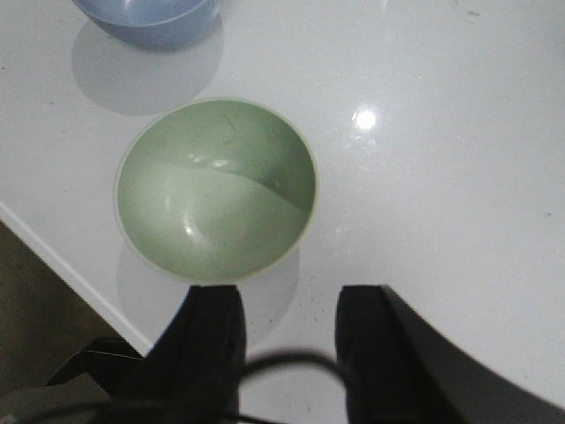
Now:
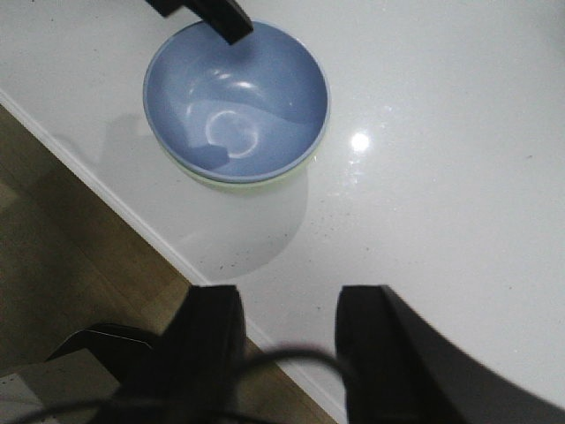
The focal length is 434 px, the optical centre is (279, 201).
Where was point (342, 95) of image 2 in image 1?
[335, 152]
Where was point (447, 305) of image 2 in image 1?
hidden
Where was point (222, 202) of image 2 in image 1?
hidden
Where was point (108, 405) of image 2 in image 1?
on the gripper
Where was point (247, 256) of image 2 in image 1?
hidden
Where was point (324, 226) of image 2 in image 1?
[317, 315]
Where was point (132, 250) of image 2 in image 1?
hidden
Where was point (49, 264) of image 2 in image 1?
[48, 279]
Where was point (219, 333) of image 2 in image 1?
on the gripper
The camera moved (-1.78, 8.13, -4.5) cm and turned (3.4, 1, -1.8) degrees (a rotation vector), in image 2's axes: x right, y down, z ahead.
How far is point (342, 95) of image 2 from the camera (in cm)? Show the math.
Match in image 1: (335, 152)
Lens distortion: small
Without the rotation = (335, 152) rotated by (-3.4, -1, 1.8) degrees = (328, 180)
Disparity in y = 180 - 95 = 85 px
Pixels from centre = 180 - 201 = -21 px
Depth = (focal length · move down - pixels from centre · move ahead) / disparity = (434 · 8.13 - (-21) · (-4.5)) / 85 = (3528.42 - 94.5) / 85 = 3433.92 / 85 = 40.4 cm
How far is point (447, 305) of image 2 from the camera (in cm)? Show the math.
Match in image 1: hidden, so can't triangulate
Estimated depth ≈ 33.0 cm
